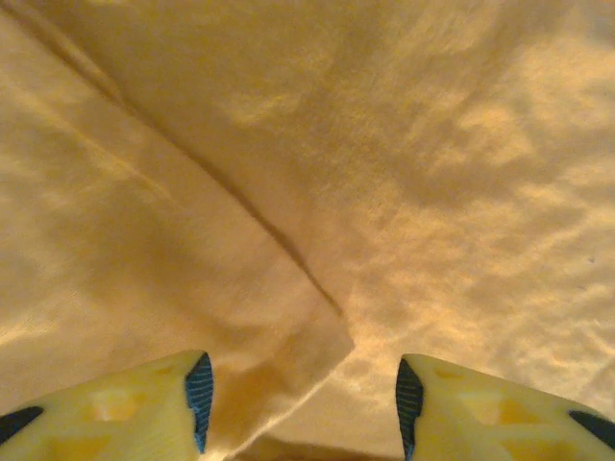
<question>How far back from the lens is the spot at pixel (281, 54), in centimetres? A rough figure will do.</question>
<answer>10 cm.</answer>
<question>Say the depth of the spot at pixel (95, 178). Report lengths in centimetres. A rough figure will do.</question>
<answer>10 cm.</answer>
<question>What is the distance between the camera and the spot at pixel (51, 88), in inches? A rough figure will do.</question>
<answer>4 in.</answer>
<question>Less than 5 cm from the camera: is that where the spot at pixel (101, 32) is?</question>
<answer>Nope.</answer>
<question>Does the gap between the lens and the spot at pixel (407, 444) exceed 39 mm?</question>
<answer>Yep.</answer>
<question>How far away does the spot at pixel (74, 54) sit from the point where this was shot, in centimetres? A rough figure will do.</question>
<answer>9 cm.</answer>
